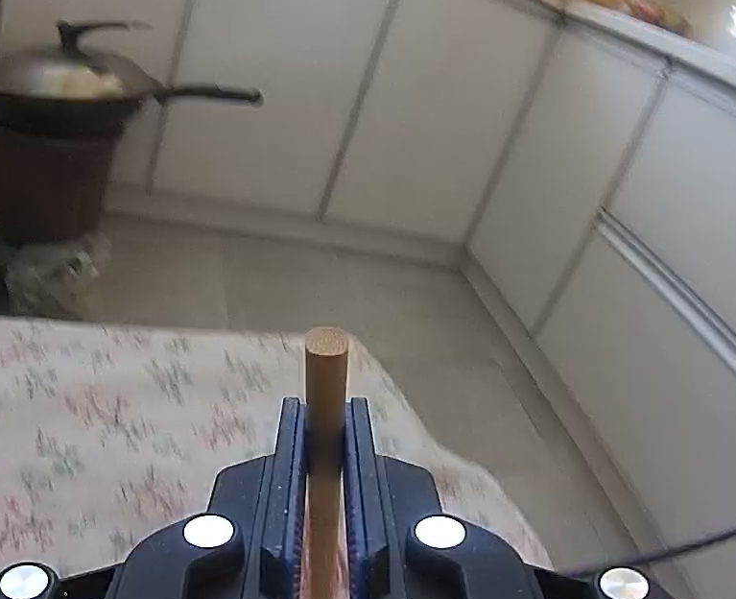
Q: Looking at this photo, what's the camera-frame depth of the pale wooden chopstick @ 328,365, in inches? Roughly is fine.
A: 4
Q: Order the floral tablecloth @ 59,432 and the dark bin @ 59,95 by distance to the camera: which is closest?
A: floral tablecloth
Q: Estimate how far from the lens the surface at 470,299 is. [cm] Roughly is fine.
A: 150
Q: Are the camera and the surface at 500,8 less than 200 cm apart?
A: Yes
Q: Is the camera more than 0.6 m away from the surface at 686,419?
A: Yes
